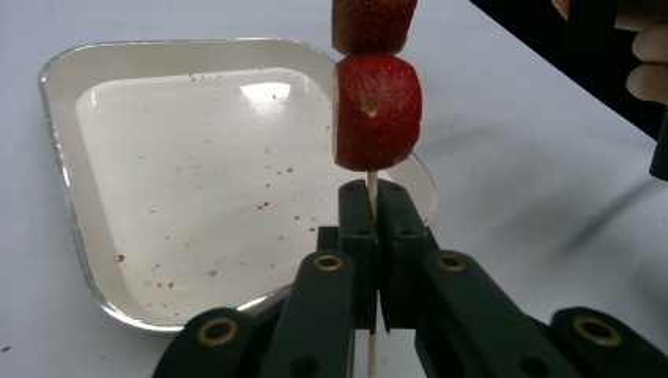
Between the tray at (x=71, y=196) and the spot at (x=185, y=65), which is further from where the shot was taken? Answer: The spot at (x=185, y=65).
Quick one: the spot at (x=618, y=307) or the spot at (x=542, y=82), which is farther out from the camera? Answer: The spot at (x=542, y=82).
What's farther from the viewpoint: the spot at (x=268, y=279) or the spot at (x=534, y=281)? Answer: The spot at (x=534, y=281).
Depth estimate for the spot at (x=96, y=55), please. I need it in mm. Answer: 165 millimetres.
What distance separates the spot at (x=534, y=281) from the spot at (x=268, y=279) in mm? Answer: 140 millimetres.
